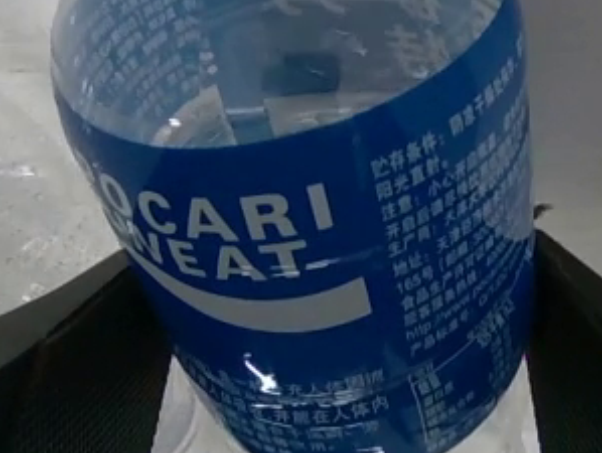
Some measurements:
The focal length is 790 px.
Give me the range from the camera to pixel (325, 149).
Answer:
8.5 cm.
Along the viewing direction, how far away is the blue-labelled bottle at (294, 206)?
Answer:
8.9 cm.
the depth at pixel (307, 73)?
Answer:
8.6 cm.
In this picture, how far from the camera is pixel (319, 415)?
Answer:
11.4 cm.
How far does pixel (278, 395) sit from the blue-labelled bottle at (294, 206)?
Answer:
3.5 cm.
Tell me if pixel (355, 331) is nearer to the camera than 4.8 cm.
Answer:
Nope.
